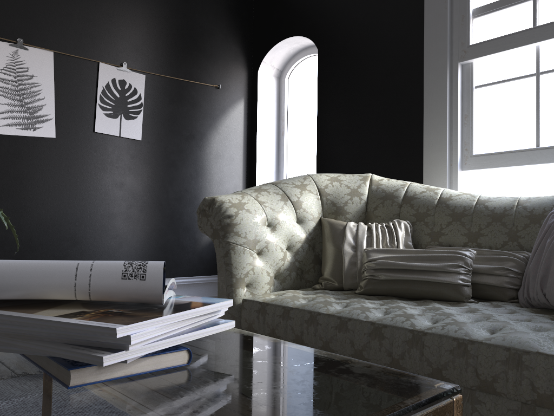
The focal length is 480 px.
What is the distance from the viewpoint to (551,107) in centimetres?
285

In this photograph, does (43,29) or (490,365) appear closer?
(490,365)

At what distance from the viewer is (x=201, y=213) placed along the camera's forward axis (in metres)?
2.61

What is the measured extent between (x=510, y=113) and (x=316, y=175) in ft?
4.22

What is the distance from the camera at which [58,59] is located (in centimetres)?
366

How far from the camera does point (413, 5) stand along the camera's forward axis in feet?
11.8

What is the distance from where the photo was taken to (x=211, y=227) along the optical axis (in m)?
2.55

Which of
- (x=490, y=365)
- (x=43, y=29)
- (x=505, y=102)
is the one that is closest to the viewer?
(x=490, y=365)

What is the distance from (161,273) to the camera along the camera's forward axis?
0.63 metres

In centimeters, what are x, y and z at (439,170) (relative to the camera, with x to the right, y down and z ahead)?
(110, -32, 325)

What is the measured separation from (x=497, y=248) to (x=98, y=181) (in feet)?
9.73

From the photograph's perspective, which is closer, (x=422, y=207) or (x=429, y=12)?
(x=422, y=207)

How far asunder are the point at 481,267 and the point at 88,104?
3.13 m

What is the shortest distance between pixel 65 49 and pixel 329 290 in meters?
2.80

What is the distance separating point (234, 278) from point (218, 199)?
435 millimetres

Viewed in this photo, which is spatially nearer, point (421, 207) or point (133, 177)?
point (421, 207)

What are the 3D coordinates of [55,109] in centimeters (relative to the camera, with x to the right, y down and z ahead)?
(-168, -82, 365)

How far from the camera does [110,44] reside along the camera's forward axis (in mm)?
3945

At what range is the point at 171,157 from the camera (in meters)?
4.32

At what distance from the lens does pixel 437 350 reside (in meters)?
1.59

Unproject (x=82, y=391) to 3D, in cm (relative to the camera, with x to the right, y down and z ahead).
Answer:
(-22, 19, 54)

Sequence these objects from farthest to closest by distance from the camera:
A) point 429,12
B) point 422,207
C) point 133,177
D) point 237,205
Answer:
point 133,177 > point 429,12 > point 422,207 > point 237,205

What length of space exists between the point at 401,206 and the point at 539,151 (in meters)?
0.91
